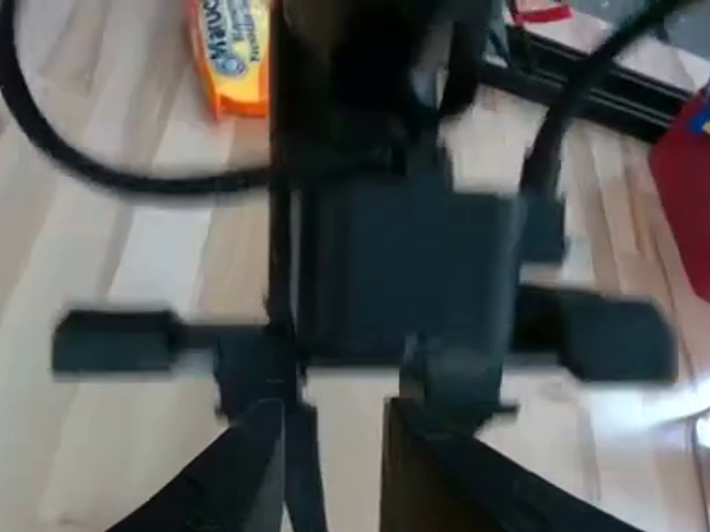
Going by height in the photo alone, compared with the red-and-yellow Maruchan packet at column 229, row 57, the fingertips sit lower.
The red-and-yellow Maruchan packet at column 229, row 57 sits 0.369 metres from the gripper's fingertips.
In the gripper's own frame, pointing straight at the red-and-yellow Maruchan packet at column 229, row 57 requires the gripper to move up.
